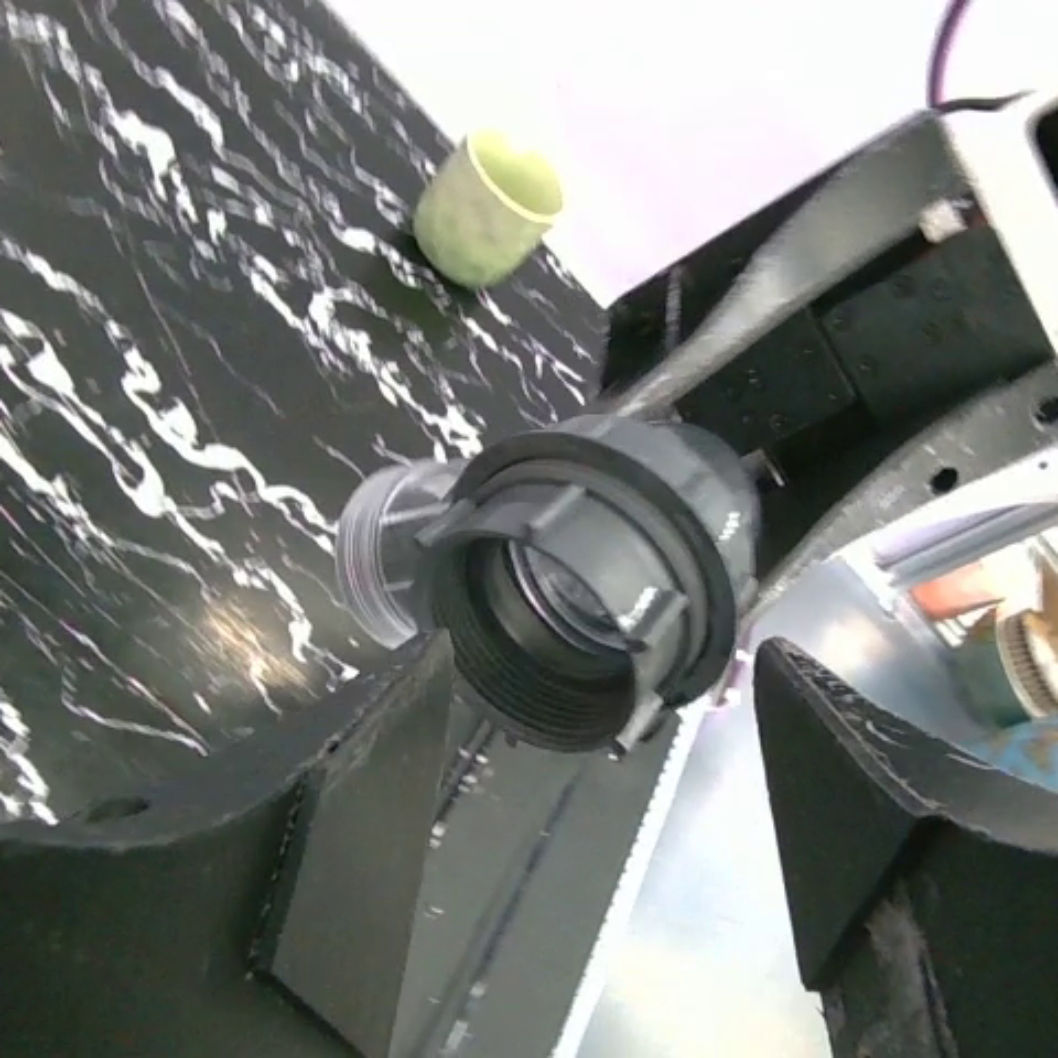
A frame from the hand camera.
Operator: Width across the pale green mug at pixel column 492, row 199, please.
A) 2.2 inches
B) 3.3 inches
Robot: B
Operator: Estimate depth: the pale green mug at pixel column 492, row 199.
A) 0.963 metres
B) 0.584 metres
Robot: B
